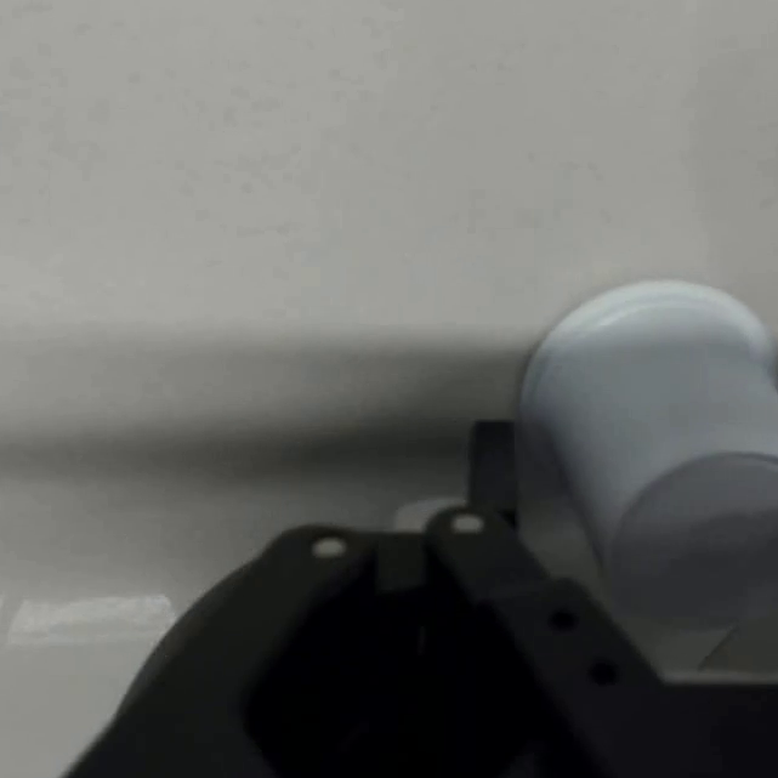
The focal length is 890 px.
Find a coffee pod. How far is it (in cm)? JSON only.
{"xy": [679, 454], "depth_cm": 13.7}
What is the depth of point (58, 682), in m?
0.191
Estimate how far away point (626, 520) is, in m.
0.140
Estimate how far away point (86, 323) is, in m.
0.149
